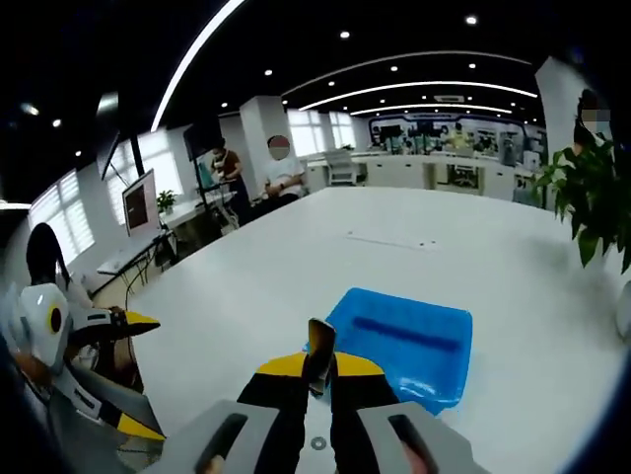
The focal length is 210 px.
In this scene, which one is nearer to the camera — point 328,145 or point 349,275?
point 349,275

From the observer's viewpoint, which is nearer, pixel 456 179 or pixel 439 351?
pixel 439 351

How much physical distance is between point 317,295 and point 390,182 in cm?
253.6

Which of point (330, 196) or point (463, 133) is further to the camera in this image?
point (463, 133)

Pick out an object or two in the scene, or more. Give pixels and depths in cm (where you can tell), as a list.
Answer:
- container (405,342): 23.7 cm
- tweezers (317,342)

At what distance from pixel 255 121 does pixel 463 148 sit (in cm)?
431.2

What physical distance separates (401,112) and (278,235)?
641.6cm

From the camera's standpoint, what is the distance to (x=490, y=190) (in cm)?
171.3

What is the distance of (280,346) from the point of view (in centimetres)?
27.6

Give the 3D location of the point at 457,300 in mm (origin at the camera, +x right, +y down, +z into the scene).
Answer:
(229, 81, 279)

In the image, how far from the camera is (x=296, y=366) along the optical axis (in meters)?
0.08

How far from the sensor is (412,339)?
0.24 meters

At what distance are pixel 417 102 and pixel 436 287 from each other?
6.23m

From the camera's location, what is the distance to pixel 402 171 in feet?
7.65

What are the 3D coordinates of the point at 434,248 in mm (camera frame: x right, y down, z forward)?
(267, -7, 428)

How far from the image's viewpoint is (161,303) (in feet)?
1.36

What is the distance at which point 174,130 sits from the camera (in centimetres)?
299.1

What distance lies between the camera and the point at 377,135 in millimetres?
5272
